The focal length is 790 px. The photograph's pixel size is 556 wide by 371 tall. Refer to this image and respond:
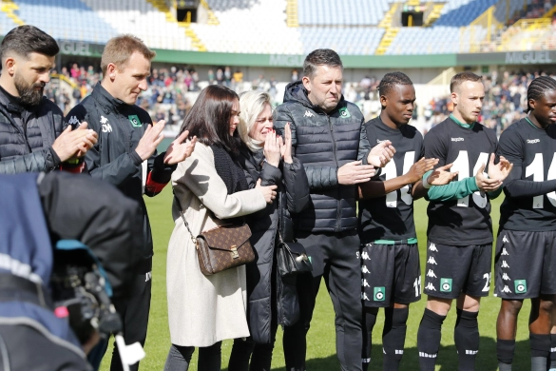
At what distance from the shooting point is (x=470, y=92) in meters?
5.95

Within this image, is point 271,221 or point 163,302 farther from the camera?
point 163,302

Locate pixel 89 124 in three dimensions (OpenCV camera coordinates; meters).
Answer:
(-1.10, -0.36, 4.60)

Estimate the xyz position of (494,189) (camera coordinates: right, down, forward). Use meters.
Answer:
(1.55, 0.03, 5.65)

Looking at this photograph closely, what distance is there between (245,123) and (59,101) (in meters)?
25.2

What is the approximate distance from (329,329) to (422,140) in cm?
262

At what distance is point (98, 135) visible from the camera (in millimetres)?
4566

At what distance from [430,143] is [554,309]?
65.3 inches

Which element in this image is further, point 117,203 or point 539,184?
point 539,184

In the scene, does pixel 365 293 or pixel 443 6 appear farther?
pixel 443 6

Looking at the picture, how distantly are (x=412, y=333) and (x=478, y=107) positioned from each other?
274 centimetres

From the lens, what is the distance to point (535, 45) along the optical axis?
109 feet

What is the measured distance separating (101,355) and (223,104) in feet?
7.80

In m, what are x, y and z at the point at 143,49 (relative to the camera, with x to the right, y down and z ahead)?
(-0.81, -0.82, 4.76)

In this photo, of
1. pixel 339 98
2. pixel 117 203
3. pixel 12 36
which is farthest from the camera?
pixel 339 98

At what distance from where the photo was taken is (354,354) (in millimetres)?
5449

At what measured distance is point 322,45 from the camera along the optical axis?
36.9 meters

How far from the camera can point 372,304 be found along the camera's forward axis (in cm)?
572

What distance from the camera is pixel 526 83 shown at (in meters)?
32.9

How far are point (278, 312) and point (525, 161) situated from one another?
240cm

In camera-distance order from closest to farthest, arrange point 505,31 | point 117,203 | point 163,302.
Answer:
1. point 117,203
2. point 163,302
3. point 505,31

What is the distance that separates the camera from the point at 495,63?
33630 mm

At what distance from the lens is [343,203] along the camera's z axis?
5.40 meters
